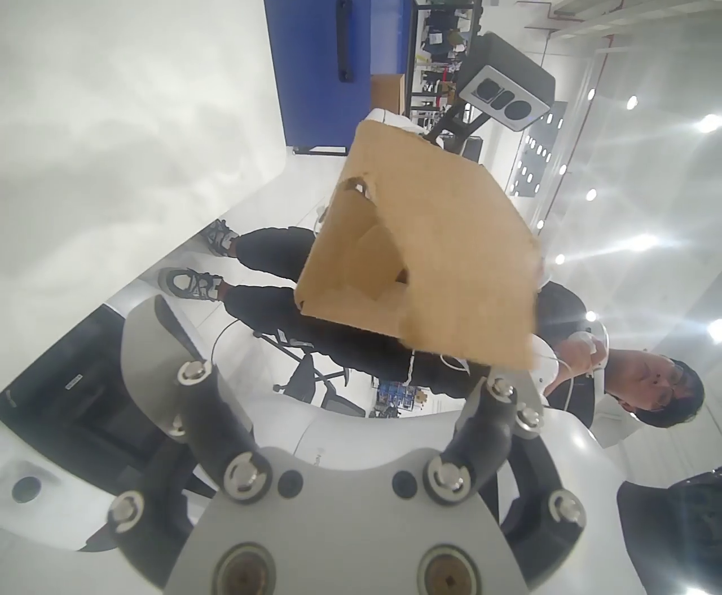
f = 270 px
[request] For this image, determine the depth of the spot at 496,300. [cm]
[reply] 8.0
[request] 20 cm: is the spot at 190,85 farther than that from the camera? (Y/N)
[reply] Y
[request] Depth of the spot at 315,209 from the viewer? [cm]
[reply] 245.5
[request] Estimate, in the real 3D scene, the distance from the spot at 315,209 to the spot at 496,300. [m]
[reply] 2.535
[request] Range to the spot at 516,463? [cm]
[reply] 7.7
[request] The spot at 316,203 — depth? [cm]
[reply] 246.4
